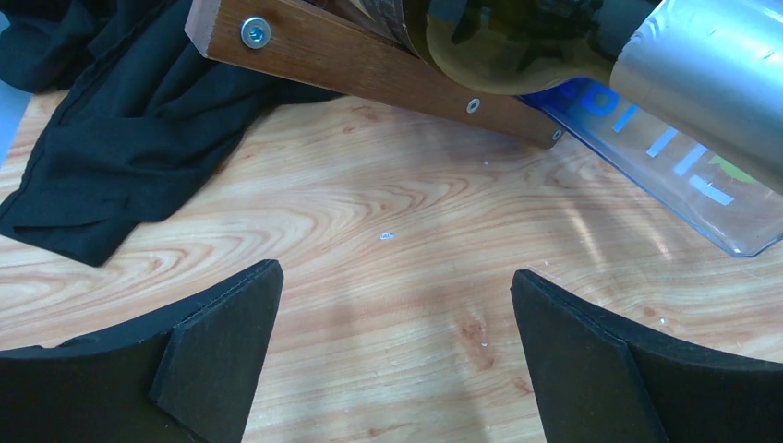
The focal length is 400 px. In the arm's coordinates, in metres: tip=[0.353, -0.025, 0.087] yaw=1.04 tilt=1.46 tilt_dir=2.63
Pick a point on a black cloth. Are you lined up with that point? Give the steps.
Black cloth: at (159, 108)
Where the gripper would land if it went straight down: (414, 337)
Error right in the image: about -0.169 m
Error up in the image: about 0.144 m
Image right, in the arm's axes = (cos(yaw), sin(yaw)) = (cos(1.04), sin(1.04)) = (0.506, 0.862)
Image up, in the arm's axes = (-sin(yaw), cos(yaw)) = (-0.862, 0.506)
Move = error right * image right + error up * image up = -0.169 * (0.506, 0.862) + 0.144 * (-0.862, 0.506) = (-0.210, -0.073) m
Target = tip + move = (0.353, -0.025) + (-0.210, -0.073) = (0.143, -0.098) m
Distance to move = sqrt((-0.210)^2 + (-0.073)^2) = 0.222 m
Lined up (within 0.02 m)? 0.222 >= 0.02, so no
